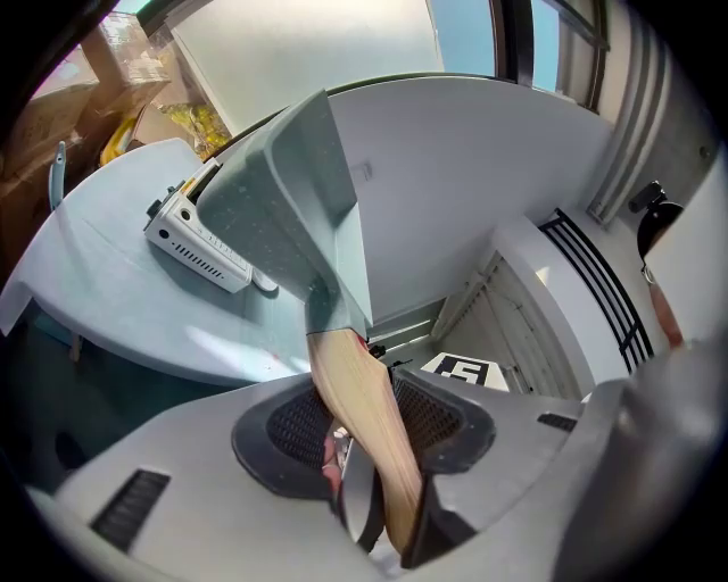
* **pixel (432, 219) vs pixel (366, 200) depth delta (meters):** 0.24
